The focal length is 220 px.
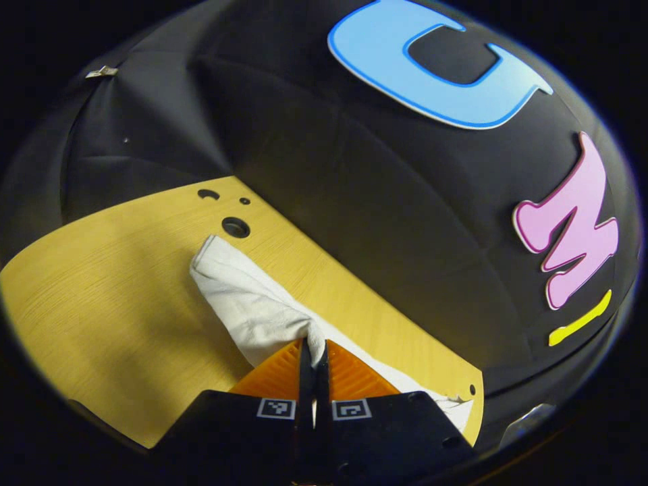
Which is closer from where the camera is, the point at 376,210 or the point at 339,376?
the point at 339,376

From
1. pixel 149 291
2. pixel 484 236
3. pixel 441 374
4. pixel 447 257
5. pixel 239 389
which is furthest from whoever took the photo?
pixel 441 374

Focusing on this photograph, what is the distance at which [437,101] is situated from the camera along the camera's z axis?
186 millimetres

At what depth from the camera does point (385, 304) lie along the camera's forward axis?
45.7cm

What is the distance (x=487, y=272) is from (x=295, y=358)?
366 mm

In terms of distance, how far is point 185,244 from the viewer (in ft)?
0.896

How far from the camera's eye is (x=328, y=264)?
44.2cm

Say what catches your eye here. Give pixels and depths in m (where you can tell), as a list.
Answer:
- white trousers [249, 304]: 0.153 m
- worktop [107, 304]

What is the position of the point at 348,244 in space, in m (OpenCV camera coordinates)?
(0.047, 0.002, 0.407)

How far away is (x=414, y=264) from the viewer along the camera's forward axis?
0.366 m

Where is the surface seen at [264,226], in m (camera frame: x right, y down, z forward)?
(-0.115, -0.037, 0.411)

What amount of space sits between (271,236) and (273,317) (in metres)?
0.273

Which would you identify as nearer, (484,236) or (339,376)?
(339,376)

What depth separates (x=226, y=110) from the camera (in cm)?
30.8

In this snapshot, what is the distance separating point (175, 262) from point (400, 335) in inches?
17.68

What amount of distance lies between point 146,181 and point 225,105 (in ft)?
0.915

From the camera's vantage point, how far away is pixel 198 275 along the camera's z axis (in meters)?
0.166

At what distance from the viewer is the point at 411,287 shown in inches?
15.91
